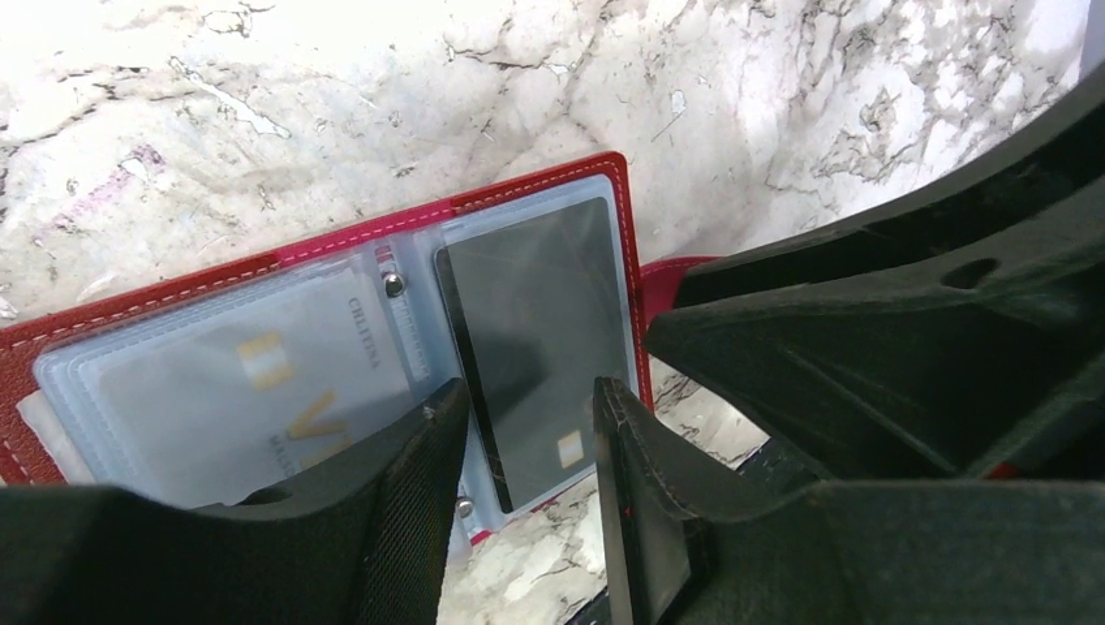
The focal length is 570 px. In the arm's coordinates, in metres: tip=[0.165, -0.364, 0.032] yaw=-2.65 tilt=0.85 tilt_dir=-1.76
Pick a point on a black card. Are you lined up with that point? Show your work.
Black card: pixel (541, 326)
Where the gripper would land if lowered vertically: (508, 378)
Error right in the picture ~ 0.011 m
Error up in the picture ~ 0.014 m
Picture right, in the arm's axes = (cos(yaw), sin(yaw)) = (cos(-2.65), sin(-2.65)) = (-0.882, -0.472)
Picture up, in the arm's axes = (-sin(yaw), cos(yaw)) = (0.472, -0.882)
Move = error right * picture right + error up * picture up = 0.011 * (-0.882, -0.472) + 0.014 * (0.472, -0.882) = (-0.003, -0.018) m
Target = tip + move = (0.165, -0.364) + (-0.003, -0.018) = (0.162, -0.382) m
Length of the move = sqrt((-0.003)**2 + (-0.018)**2) = 0.018 m
Lined up (within 0.02 m)? 0.018 < 0.02, so yes
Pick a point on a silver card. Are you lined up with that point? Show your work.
Silver card: pixel (248, 391)
Where the gripper would land if lowered vertically: (508, 378)
Error right in the picture ~ -0.064 m
Error up in the picture ~ 0.012 m (measured in the arm's xy plane; from this camera angle, the point appears below the landing spot)
Picture right, in the arm's axes = (cos(yaw), sin(yaw)) = (cos(-2.65), sin(-2.65)) = (-0.882, -0.472)
Picture up, in the arm's axes = (-sin(yaw), cos(yaw)) = (0.472, -0.882)
Move = error right * picture right + error up * picture up = -0.064 * (-0.882, -0.472) + 0.012 * (0.472, -0.882) = (0.062, 0.020) m
Target = tip + move = (0.165, -0.364) + (0.062, 0.020) = (0.227, -0.344) m
Length of the move = sqrt(0.062**2 + 0.020**2) = 0.065 m
Lined up (within 0.02 m)? 0.065 >= 0.02, so no
